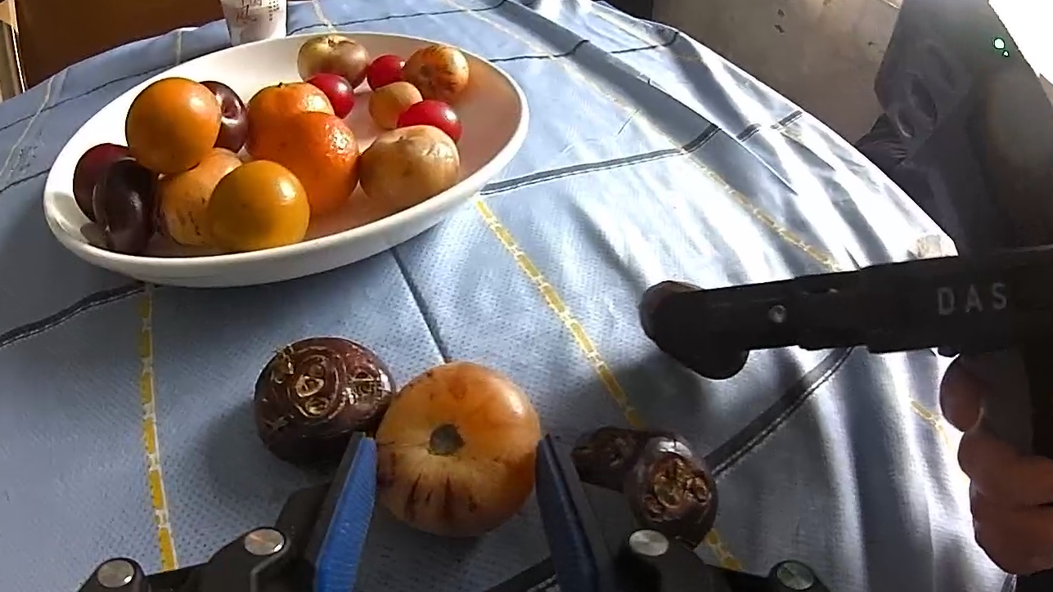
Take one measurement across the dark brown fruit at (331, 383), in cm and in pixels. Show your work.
Actual span ~ 4.2 cm
Edge pixels: (265, 446), (369, 349)
Span in the image = sqrt((369 - 265)**2 + (446 - 349)**2) = 142 px
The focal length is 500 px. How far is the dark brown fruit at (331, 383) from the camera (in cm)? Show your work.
Distance from the camera = focal length * actual span / span in the image = 500 * 4.2 / 142 = 14.8 cm
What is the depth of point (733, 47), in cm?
121.6
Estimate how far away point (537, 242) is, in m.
0.220
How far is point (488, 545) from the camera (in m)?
0.133
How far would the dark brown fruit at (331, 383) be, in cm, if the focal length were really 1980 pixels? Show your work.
Distance from the camera = focal length * actual span / span in the image = 1980 * 4.2 / 142 = 58.6 cm
